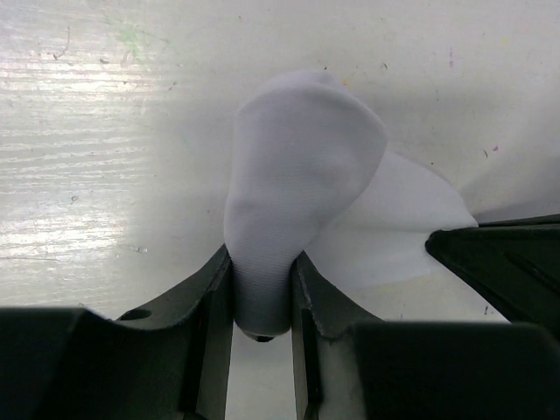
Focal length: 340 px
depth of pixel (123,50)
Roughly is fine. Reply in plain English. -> From the lens, pixel (123,50) is about 13 centimetres away.
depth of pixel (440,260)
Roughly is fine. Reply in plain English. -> From the lens, pixel (440,260) is about 18 centimetres away.
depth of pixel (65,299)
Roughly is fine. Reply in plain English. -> From the lens, pixel (65,299) is about 15 centimetres away.
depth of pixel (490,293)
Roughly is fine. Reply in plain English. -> From the lens, pixel (490,293) is about 16 centimetres away.
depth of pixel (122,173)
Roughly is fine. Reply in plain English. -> From the lens, pixel (122,173) is about 14 centimetres away.
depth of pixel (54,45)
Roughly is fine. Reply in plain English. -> From the lens, pixel (54,45) is about 13 centimetres away.
